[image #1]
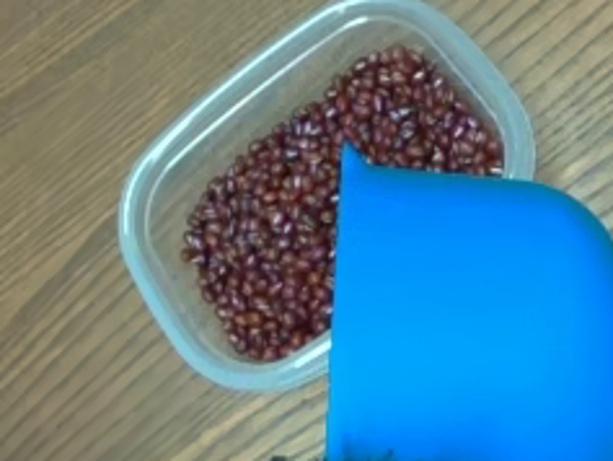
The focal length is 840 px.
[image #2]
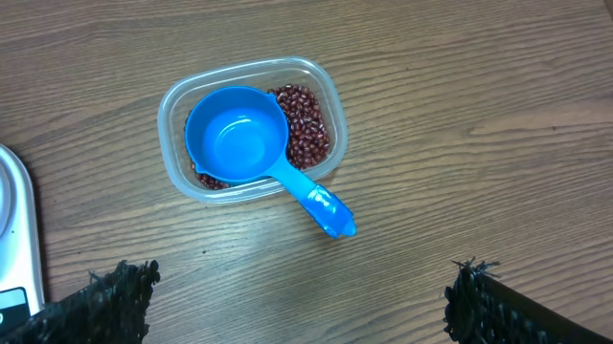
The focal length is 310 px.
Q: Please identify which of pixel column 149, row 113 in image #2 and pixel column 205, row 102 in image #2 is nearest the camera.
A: pixel column 205, row 102 in image #2
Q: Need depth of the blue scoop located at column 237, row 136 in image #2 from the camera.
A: about 12.0 inches
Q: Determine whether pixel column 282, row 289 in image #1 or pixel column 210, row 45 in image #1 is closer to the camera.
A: pixel column 282, row 289 in image #1
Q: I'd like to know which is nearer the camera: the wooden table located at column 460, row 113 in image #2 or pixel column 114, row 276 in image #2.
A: pixel column 114, row 276 in image #2
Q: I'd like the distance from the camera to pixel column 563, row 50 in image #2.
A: about 15.9 inches
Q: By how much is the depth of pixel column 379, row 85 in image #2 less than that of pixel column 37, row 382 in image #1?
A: 2.2 inches
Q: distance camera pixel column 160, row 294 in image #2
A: about 12.0 inches
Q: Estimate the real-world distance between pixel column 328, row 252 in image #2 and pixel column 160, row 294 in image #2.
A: about 6.8 inches
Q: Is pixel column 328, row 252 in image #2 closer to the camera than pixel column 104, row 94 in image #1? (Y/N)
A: Y
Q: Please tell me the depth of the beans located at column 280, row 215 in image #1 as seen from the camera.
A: about 13.7 inches
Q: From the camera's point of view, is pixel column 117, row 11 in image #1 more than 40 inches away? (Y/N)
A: N
